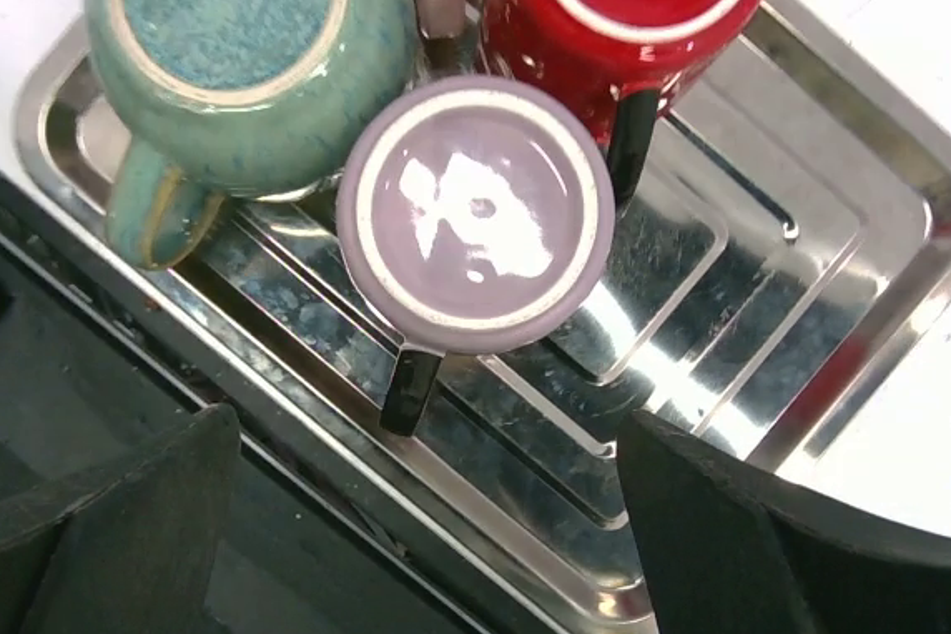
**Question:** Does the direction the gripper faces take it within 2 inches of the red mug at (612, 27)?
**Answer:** No

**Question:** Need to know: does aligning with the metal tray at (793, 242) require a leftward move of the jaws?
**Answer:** No

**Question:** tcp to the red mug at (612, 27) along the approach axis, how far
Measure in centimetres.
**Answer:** 10.9 centimetres

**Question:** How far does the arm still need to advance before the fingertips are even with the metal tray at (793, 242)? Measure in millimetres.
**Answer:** 128 millimetres

